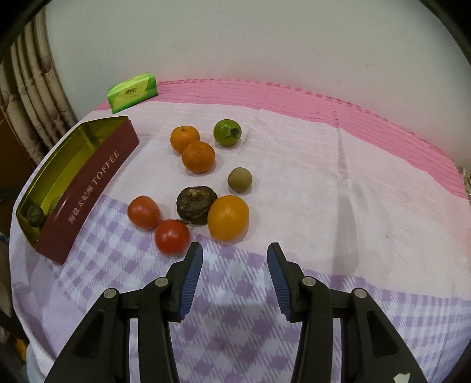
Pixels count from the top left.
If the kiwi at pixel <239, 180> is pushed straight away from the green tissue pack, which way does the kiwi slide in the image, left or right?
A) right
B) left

A

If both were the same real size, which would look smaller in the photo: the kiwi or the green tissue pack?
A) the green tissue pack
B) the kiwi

A

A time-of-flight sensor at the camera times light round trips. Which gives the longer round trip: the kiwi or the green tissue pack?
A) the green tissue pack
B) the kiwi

A

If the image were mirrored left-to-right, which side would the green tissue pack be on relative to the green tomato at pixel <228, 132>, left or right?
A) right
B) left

A

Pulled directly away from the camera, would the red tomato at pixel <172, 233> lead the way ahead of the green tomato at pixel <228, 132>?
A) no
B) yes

A

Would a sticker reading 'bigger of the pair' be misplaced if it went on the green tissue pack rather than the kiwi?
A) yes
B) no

B

